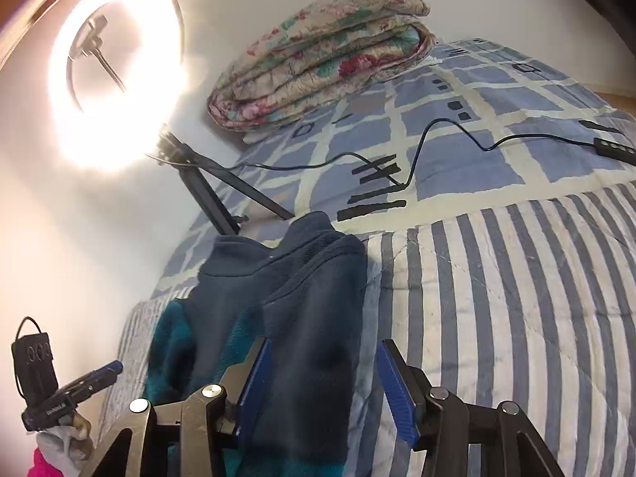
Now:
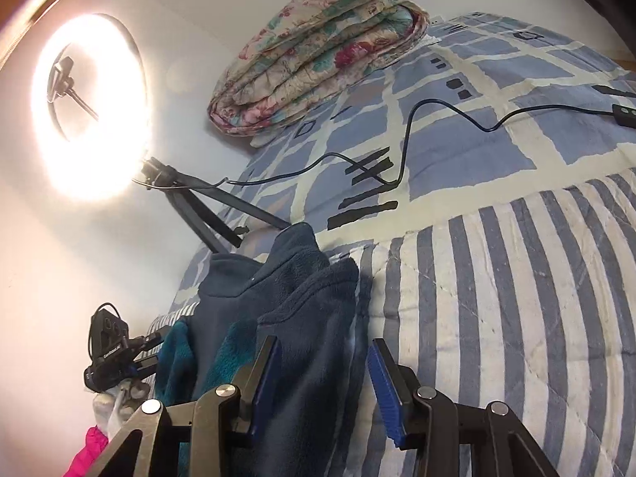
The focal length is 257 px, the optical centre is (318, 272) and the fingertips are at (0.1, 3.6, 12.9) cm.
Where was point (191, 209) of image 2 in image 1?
[203, 189]
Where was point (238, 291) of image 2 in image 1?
[250, 271]
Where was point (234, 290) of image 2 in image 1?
[243, 270]
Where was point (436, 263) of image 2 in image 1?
[450, 247]
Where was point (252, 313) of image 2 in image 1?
[268, 290]
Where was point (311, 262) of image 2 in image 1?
[333, 243]
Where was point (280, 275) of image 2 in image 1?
[302, 254]
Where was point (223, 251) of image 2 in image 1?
[231, 233]
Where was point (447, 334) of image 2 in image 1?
[463, 300]
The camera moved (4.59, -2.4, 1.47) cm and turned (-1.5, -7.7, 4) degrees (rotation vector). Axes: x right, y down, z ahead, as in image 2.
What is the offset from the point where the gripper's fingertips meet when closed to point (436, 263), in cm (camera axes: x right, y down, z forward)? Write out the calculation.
Match in image 1: (450, 247)
Lens distortion: too large to triangulate
Depth ≈ 14.1 cm
Right of the camera ≈ 7.0 cm
Down from the camera ≈ -0.6 cm
From the fingertips = (right, down, depth) - fingertips = (7.0, -0.6, 14.1) - (0.1, 3.6, 12.9) = (6.9, -4.2, 1.2) cm
Would the fingertips close on that exact spot? no
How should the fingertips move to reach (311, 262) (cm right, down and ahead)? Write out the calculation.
Match in image 1: (333, 243)
Lens distortion: small
Without the rotation = (333, 243) rotated by (1.5, 7.7, -4) degrees = (366, 233)
Shift in x = 366 - 311 = 55 px
Pixels from centre = 366 - 318 = 48 px
Depth = (focal length × move right - pixels from centre × move ahead) / shift = (257 × 4.59 - 48 × 1.47) / 55 = (1179.63 - 70.56) / 55 = 1109.07 / 55 = 20.2 cm
Right of the camera = (x - centre x) × depth / focal length = (311 - 318) × 20.2 / 257 = -0.6 cm
Down from the camera = (y - centre y) × depth / focal length = (262 - 272) × 20.2 / 257 = -0.8 cm
From the fingertips = (right, down, depth) - fingertips = (-0.6, -0.8, 20.2) - (0.1, 3.6, 12.9) = (-0.7, -4.4, 7.3) cm
Would the fingertips close on that exact spot? no
